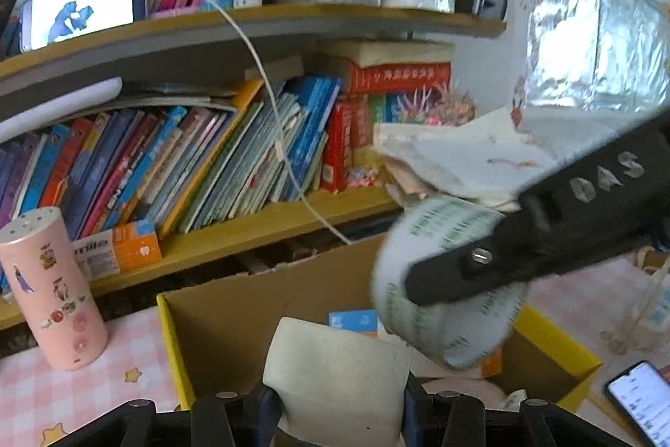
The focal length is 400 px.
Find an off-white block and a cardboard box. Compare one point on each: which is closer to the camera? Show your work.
Off-white block: at (338, 383), depth ≈ 12.5 cm
Cardboard box: at (218, 327), depth ≈ 32.0 cm
Comparison: 12.5 < 32.0
Closer to the camera: off-white block
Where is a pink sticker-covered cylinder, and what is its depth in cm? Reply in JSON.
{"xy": [48, 283], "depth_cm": 31.3}
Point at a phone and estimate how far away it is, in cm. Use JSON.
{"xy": [663, 419], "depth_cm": 27.9}
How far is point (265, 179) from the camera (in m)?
0.560
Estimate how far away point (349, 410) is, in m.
0.121
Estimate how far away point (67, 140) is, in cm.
38.9
